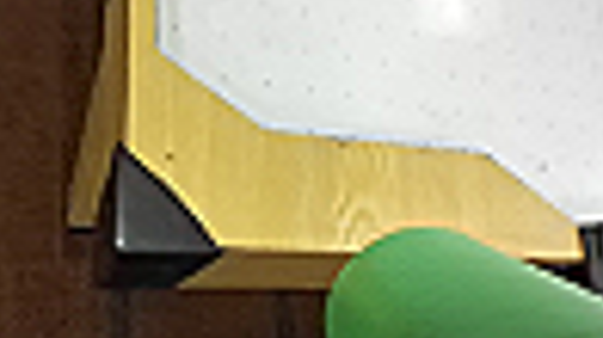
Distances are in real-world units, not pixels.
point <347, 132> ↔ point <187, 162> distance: 10.2 centimetres
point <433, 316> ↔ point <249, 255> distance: 13.3 centimetres
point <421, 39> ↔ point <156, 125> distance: 19.2 centimetres
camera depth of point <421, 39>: 37.5 centimetres
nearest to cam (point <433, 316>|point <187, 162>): point <433, 316>
